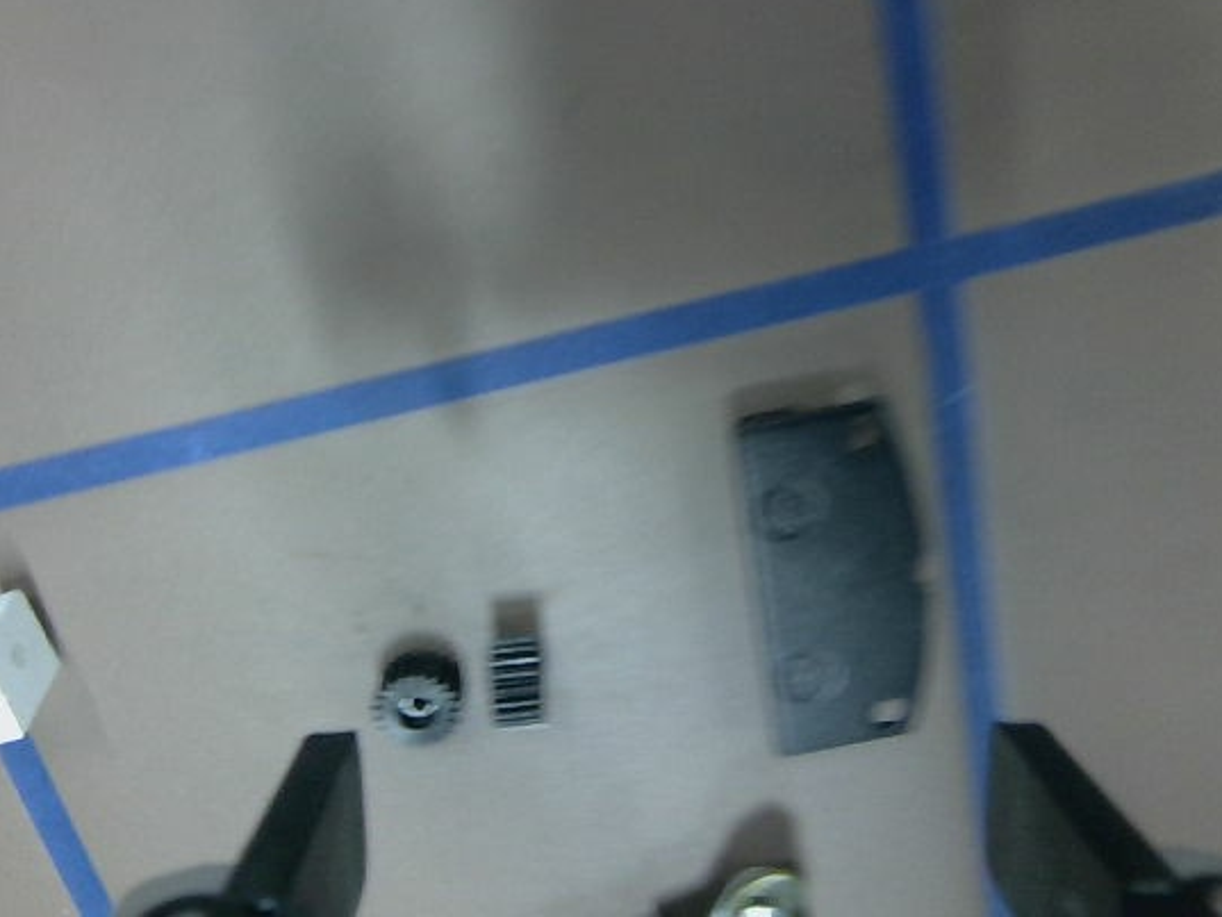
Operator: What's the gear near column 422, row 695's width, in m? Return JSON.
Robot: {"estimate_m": 0.021}
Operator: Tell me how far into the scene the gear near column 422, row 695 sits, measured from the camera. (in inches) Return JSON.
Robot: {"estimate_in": 10.0}
